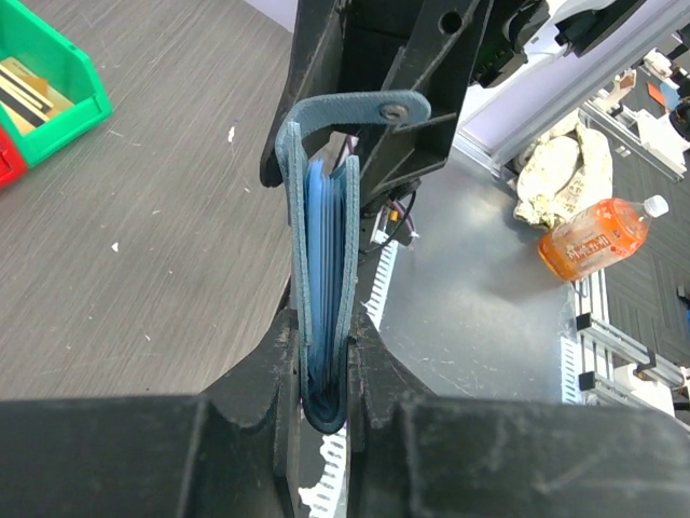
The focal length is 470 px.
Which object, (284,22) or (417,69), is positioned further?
(284,22)

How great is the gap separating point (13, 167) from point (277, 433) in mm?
497

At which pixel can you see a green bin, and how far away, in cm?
(65, 119), 47.9 cm

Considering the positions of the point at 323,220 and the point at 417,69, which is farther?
the point at 417,69

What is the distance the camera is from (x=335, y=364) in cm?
11.9

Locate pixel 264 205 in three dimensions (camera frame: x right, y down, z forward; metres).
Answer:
(-0.107, -0.071, 0.617)

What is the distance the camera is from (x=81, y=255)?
0.472 metres

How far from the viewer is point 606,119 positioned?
125.2 centimetres

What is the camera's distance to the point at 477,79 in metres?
0.328

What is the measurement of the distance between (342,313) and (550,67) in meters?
0.834

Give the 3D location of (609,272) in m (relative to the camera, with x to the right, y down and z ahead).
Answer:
(1.514, 0.077, 2.710)

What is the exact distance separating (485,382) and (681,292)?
3111mm

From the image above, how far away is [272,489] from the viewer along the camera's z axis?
0.067 metres

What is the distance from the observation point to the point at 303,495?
475mm

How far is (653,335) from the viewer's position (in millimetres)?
2654

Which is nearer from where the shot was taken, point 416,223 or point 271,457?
point 271,457

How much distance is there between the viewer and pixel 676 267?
318.1cm

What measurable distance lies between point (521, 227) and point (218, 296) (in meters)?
0.603
